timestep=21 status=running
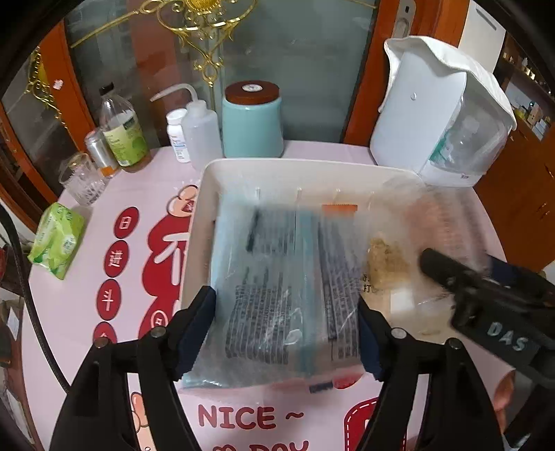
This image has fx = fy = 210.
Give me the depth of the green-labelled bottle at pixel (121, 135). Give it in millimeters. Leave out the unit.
278
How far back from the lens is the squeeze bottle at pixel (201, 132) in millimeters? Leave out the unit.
295
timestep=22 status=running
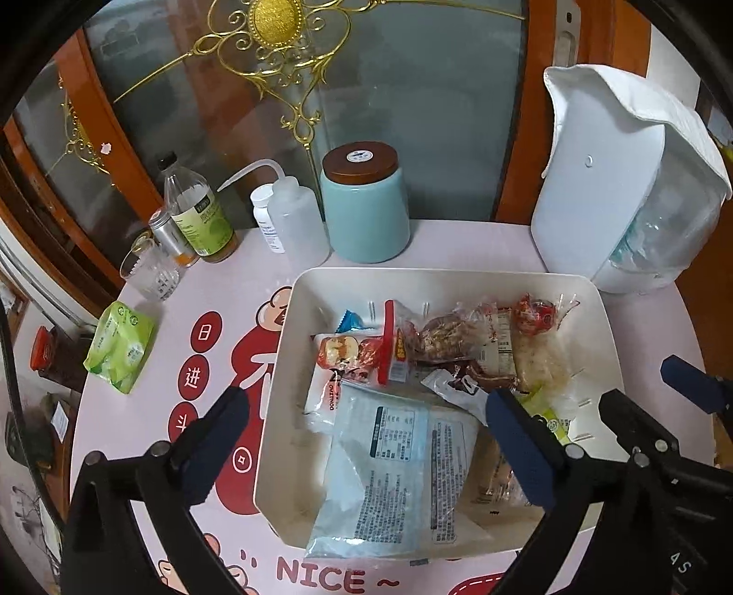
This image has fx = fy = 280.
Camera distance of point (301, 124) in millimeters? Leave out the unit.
318
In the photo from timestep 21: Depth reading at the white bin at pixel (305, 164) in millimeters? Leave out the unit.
264
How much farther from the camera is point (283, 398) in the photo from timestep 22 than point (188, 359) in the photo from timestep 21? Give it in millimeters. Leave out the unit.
155
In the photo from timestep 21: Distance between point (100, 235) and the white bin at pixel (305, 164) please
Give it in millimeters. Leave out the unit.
362
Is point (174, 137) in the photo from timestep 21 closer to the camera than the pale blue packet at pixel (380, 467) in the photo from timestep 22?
no
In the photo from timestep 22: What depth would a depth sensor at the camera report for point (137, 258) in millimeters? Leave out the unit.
373
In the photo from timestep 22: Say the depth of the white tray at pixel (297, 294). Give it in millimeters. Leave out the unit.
262
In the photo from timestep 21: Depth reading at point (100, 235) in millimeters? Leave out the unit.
286
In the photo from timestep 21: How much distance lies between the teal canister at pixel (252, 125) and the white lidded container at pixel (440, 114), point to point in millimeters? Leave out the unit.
278
